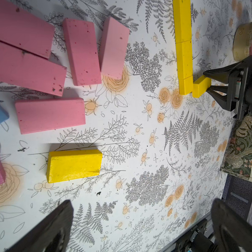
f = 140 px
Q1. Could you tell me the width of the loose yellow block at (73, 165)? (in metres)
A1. Around 0.033 m

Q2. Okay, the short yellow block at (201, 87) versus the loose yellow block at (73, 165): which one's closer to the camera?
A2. The loose yellow block

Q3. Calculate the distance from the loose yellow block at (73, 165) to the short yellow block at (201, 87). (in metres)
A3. Around 0.287 m

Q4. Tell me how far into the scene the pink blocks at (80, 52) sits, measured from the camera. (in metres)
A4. Around 0.149 m

